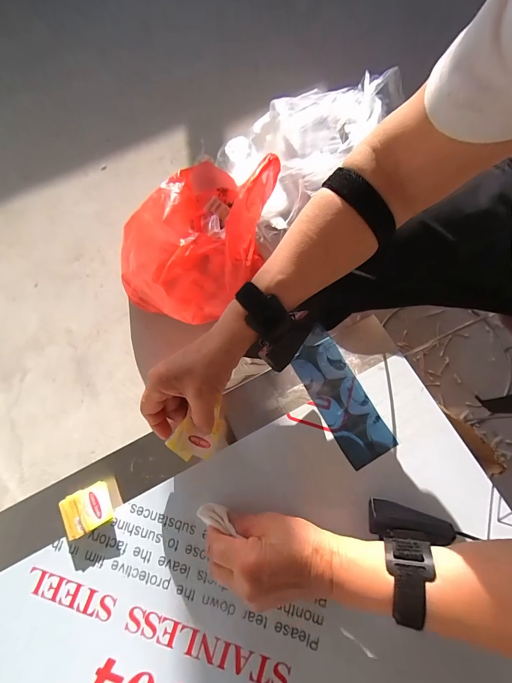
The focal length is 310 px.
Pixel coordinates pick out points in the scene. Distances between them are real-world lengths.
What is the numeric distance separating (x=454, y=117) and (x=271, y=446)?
322mm

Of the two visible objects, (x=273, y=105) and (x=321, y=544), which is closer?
(x=321, y=544)

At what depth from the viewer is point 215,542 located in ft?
0.930

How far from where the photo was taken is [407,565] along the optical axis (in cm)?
24.8

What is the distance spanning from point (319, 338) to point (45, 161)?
1.265 m

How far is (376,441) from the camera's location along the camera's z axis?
0.363 metres

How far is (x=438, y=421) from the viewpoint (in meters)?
0.370

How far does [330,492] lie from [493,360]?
0.744 metres

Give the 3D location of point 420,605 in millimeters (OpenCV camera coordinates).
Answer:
(122, 196, 235)

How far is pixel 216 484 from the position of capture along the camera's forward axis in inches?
13.46

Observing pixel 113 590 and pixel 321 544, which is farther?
pixel 113 590

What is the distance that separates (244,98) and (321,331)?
40.05 inches

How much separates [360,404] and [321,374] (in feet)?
0.186

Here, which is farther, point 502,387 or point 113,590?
point 502,387

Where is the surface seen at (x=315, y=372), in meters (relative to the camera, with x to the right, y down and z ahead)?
(0.072, 0.039, 0.384)

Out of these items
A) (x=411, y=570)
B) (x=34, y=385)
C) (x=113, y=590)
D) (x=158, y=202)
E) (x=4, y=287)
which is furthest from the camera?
(x=4, y=287)

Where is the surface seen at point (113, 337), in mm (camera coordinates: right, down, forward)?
(-401, -11, 869)

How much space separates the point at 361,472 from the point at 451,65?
34.8cm

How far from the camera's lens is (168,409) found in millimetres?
328

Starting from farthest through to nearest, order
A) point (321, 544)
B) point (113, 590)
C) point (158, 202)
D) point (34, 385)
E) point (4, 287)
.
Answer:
1. point (4, 287)
2. point (34, 385)
3. point (158, 202)
4. point (113, 590)
5. point (321, 544)

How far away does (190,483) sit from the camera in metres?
0.345

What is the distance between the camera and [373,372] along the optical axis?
38.6 centimetres

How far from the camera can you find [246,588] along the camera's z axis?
0.835 feet
